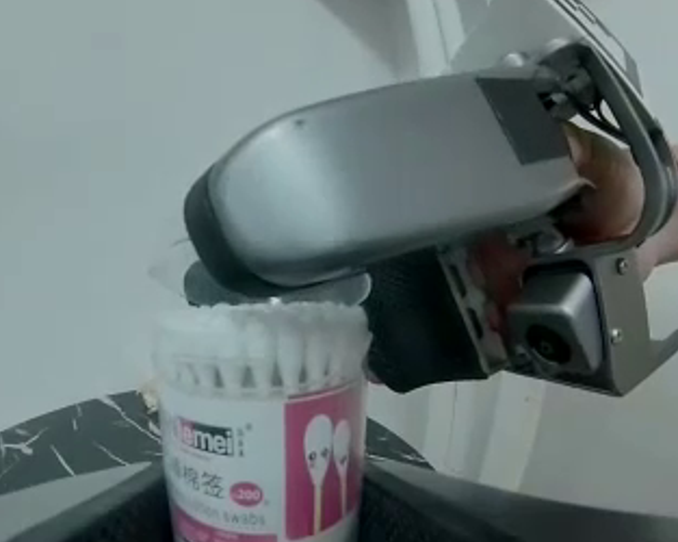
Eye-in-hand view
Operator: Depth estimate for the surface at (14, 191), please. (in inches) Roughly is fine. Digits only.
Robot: 19
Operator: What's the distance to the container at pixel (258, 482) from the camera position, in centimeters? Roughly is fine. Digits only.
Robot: 6
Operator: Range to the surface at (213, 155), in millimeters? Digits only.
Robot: 725
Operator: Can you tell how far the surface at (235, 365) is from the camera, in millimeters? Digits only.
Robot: 57
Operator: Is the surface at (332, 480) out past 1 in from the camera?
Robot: yes
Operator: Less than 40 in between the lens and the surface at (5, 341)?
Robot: yes
